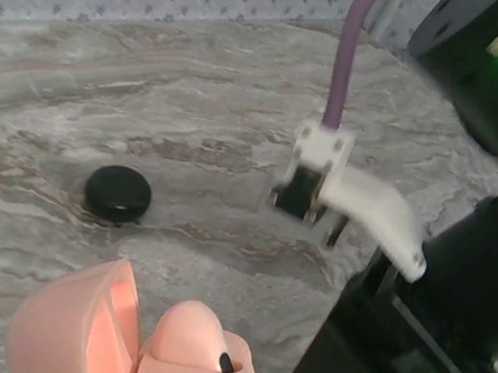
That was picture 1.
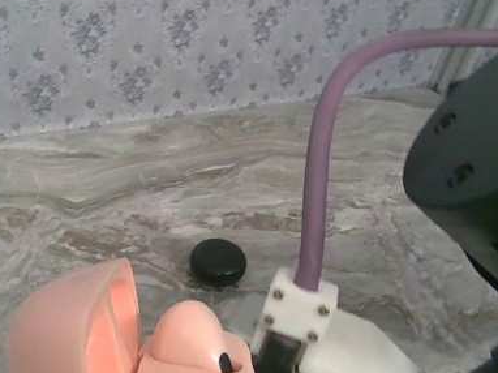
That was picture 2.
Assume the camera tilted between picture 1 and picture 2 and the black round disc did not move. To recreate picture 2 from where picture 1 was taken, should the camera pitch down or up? Up.
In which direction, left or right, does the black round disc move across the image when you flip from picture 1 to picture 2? Right.
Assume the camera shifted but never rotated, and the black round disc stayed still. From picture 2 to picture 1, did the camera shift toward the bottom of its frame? Yes.
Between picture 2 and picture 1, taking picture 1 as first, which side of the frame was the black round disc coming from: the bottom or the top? The top.
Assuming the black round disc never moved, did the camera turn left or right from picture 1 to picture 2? Left.
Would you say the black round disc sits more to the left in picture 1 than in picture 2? Yes.
